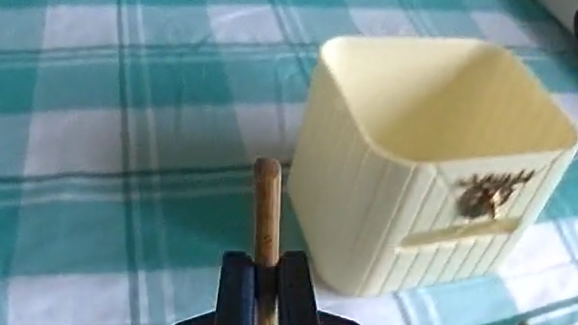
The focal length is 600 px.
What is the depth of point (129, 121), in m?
0.493
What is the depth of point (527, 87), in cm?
40.4
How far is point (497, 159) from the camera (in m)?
0.326
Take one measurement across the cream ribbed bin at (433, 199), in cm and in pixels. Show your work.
Real span ≈ 17.9 cm
Opposite edges: (433, 37), (433, 284)
Apparent span = 284 − 37 = 247 px
